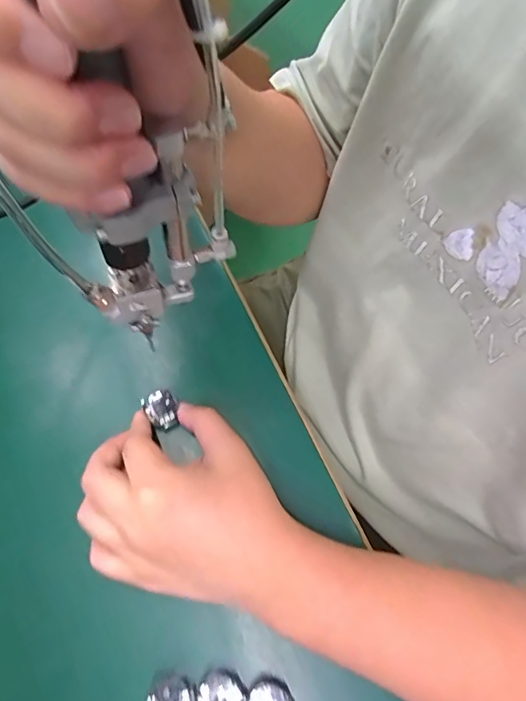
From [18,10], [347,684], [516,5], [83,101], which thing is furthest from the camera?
[347,684]

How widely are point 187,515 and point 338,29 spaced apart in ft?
1.086

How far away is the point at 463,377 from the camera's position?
29.6cm

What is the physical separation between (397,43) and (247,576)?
1.025 feet

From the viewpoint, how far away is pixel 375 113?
0.287 m

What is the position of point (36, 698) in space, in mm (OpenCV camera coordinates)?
(-134, 205, 288)

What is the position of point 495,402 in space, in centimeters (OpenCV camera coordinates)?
(14.0, 3.1, 28.2)

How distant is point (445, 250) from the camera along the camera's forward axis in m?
0.278

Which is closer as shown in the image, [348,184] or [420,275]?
[420,275]

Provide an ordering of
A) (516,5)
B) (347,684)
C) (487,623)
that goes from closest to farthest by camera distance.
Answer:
1. (516,5)
2. (487,623)
3. (347,684)

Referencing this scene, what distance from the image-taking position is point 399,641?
26.1cm

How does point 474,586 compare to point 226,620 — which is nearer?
point 474,586

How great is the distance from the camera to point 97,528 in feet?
0.959

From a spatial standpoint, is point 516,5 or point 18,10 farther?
point 516,5

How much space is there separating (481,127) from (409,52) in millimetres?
65

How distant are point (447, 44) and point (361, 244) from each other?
137 mm

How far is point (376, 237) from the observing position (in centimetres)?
32.4

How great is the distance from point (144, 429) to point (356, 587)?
0.161 meters

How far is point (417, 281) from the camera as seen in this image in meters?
0.306

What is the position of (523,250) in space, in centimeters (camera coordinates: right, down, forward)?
(13.1, -5.1, 23.1)

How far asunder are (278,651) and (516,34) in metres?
0.361

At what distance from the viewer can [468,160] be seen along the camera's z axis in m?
0.242

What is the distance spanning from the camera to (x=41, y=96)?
0.133 metres
